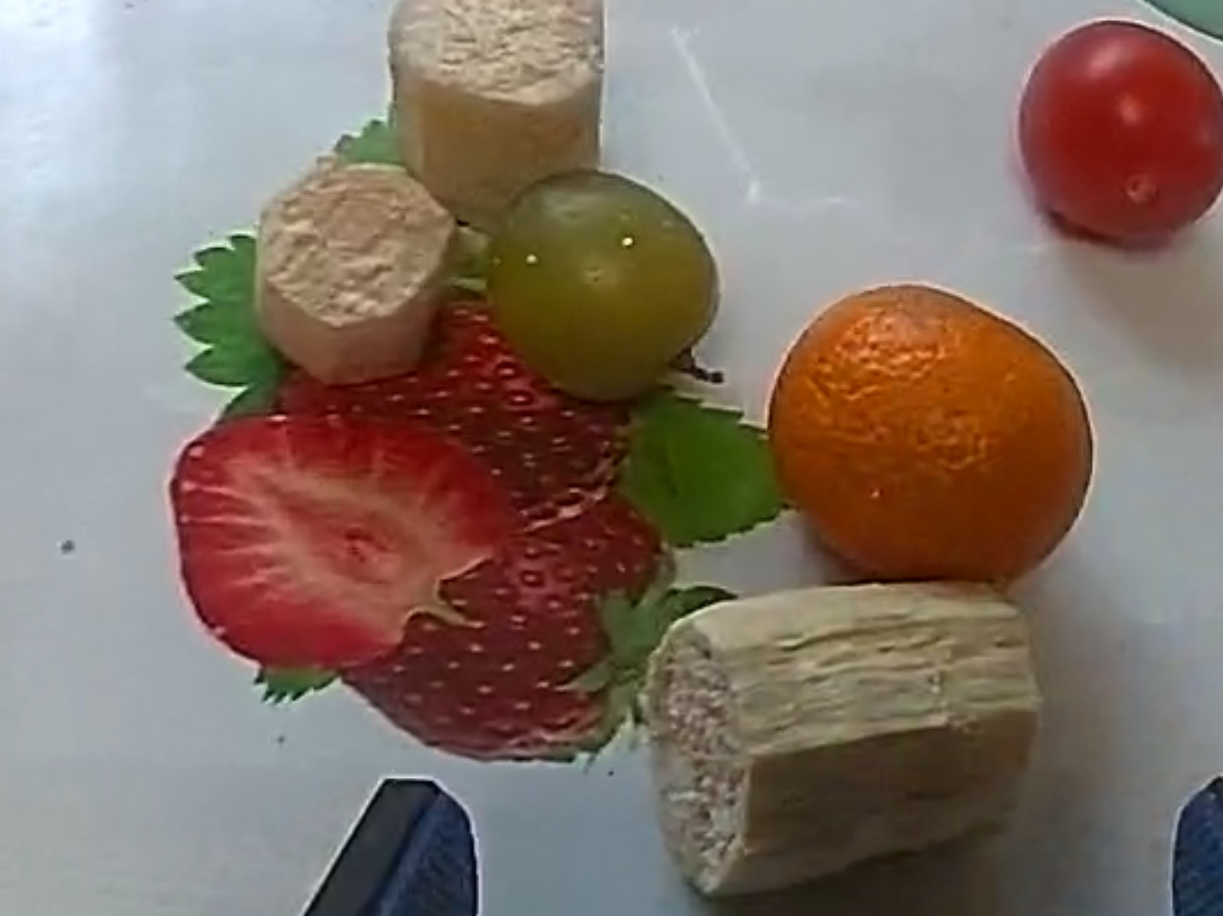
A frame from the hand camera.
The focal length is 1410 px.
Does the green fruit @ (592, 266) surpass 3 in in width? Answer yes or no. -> no
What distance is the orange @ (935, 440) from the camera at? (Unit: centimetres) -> 14.5 cm
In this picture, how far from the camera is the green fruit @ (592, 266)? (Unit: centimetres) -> 15.6 cm
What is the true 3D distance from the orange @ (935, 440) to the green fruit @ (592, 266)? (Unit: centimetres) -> 4.4 cm
